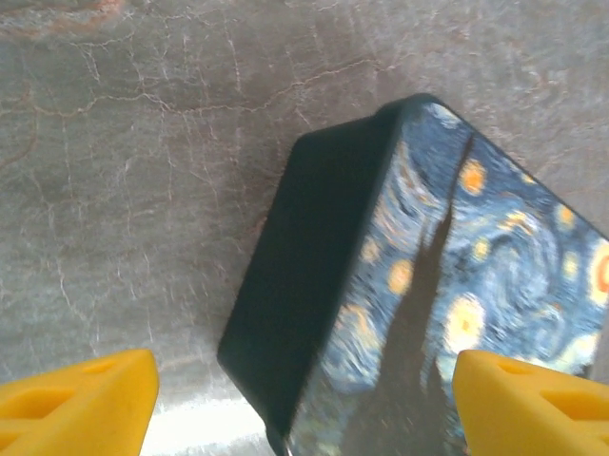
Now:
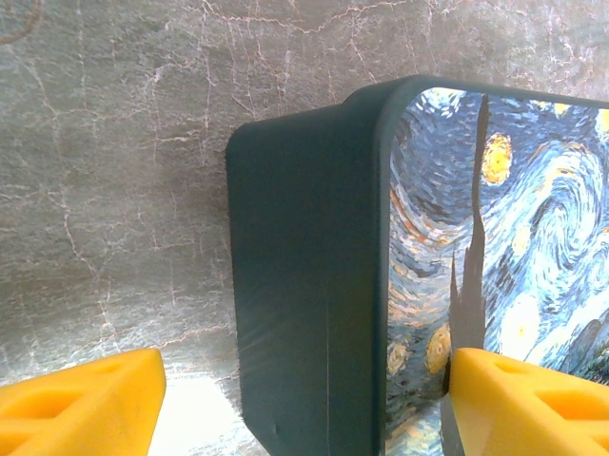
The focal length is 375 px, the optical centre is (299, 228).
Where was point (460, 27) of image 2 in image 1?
[407, 78]
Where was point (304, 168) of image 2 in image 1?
moved
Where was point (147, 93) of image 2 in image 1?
[119, 180]
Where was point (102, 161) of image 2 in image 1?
[87, 236]
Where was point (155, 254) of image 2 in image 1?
[134, 303]
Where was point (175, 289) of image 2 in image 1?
[152, 329]
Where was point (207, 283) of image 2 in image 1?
[179, 323]
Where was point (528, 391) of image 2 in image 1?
on the gripper
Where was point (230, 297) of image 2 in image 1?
[200, 333]
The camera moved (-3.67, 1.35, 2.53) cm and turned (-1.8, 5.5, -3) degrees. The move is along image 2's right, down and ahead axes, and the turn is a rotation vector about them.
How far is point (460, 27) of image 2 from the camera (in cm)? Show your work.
Same point in image 1: (407, 78)
Lens distortion: small
With the camera's turn undone = (407, 78) rotated by (1.8, -5.5, 3) degrees = (378, 73)
Shift in x = 378 - 460 = -82 px
Pixels from centre = 378 - 299 = 79 px
Depth = (focal length * move right - pixels from centre * move ahead) / shift = (375 * (-3.67) - 79 * 2.53) / (-82) = (-1376.25 - 199.87) / (-82) = -1576.12 / (-82) = 19.2 cm
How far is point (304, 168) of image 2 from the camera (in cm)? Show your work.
Same point in image 1: it moved, so can't triangulate
Estimated depth ≈ 8.3 cm
